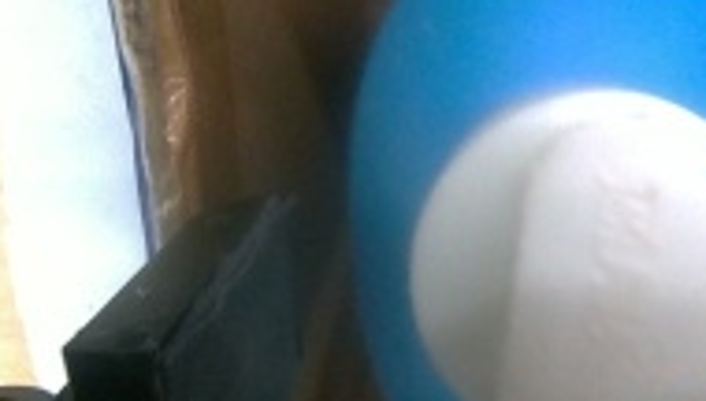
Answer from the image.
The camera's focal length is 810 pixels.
I want the one farther from the camera, the spot at pixel 254,83 or the spot at pixel 157,98.
The spot at pixel 254,83
Give an estimate of the distance between the spot at pixel 254,83 and the spot at pixel 161,135.
1.4 in
camera to the spot at pixel 273,83 distance pls
5.6 in
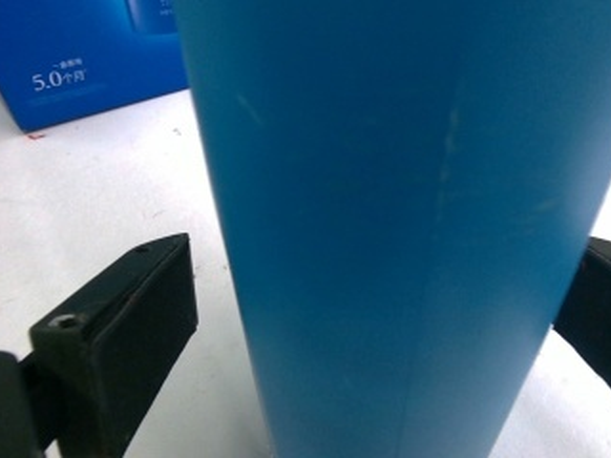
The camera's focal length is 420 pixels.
I want the one farther from the camera, the glossy blue printed cardboard box at 67,58 or the spot at pixel 54,353.
The glossy blue printed cardboard box at 67,58
Give an estimate of the distance between the glossy blue printed cardboard box at 67,58 and the spot at pixel 104,134.
2.2 in
camera to the spot at pixel 354,376 distance pls
2.8 in
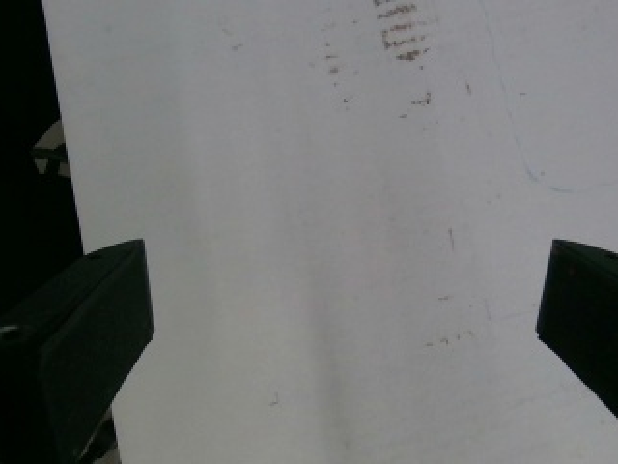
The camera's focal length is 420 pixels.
Give an estimate of the distance between the spot at pixel 335,265 and the bare white board at 313,194.
1.9 in
camera to the spot at pixel 253,178 distance pls
11.0 in
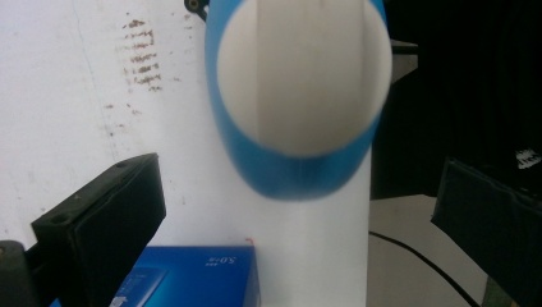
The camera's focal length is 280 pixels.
Give an estimate of the distance between the blue carton at 192,279 and the spot at pixel 102,160.
6.9 in
camera to the blue carton at 192,279 distance pls
11.7 in
